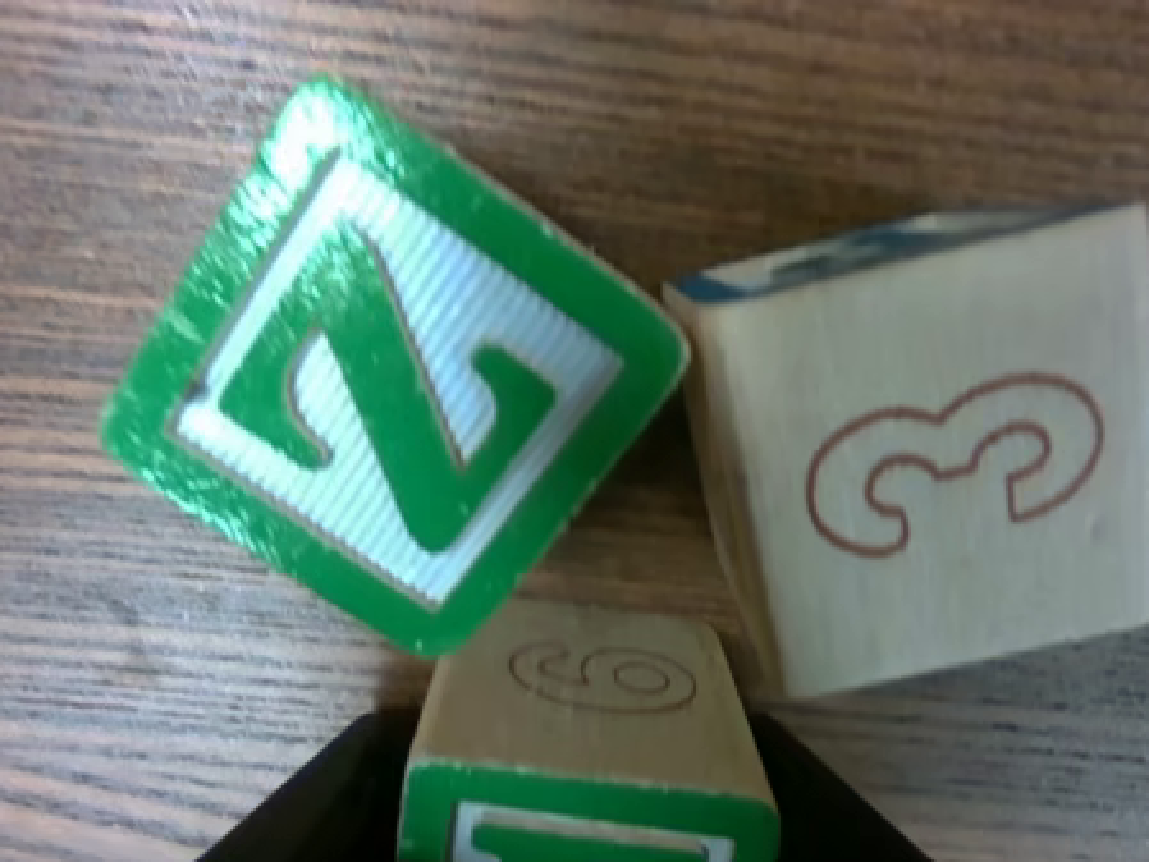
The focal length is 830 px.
Going sideways from the left border of the picture to the pale whitish block @ (922, 384), would the path cross the green-faced cube @ (405, 372)'s horizontal position?
Yes.
Which way, left or right in the camera's view, would the green-faced cube @ (405, 372) move if kicked on the side turned away from the pale whitish block @ (922, 384)?
Right.
